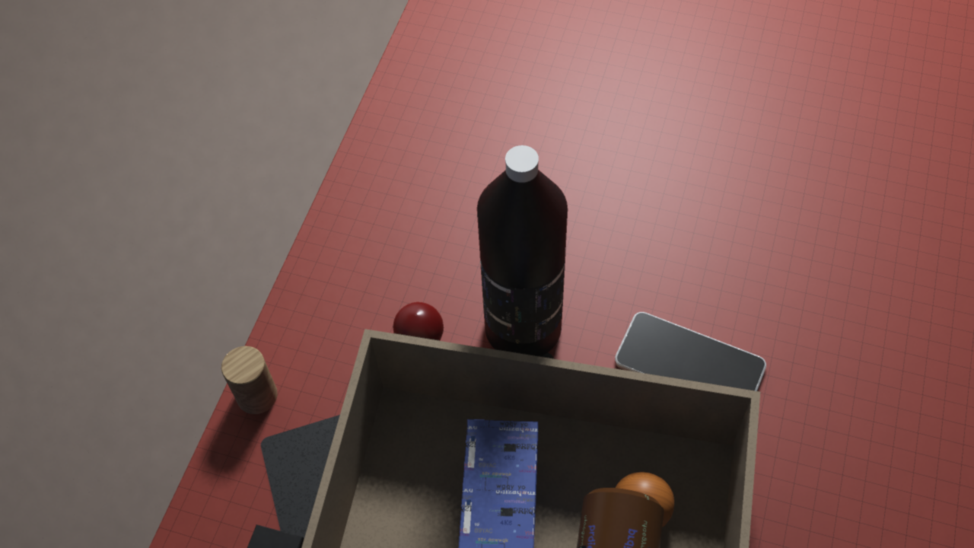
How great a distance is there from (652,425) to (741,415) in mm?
102

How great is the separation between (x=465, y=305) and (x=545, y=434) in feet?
0.61

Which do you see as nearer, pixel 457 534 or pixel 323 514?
pixel 323 514

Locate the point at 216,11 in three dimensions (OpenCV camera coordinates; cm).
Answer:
(-68.8, -66.6, 283.4)

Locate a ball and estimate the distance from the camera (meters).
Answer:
[418, 321], 1.217 meters

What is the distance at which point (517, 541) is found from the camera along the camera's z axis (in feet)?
3.41

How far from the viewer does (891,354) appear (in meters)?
1.24

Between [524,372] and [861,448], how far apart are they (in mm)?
371

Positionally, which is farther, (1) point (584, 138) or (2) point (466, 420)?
(1) point (584, 138)

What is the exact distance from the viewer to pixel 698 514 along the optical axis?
1147mm

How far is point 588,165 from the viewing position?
139.2 cm

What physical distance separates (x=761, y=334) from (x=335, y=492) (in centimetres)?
50.9

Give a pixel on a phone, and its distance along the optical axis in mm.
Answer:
[685, 355], 1239 mm

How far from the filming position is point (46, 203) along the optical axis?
8.303 ft

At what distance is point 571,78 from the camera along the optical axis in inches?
57.81

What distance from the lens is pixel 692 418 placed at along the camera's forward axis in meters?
1.15

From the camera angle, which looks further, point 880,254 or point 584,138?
point 584,138

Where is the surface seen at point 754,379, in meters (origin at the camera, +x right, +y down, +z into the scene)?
(0.293, 0.115, 1.220)

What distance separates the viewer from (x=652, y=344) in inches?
49.09
